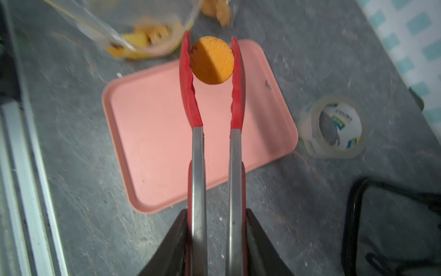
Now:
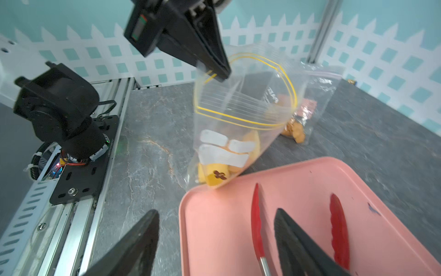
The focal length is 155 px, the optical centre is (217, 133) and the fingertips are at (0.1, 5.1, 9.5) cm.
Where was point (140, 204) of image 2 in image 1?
[67, 101]
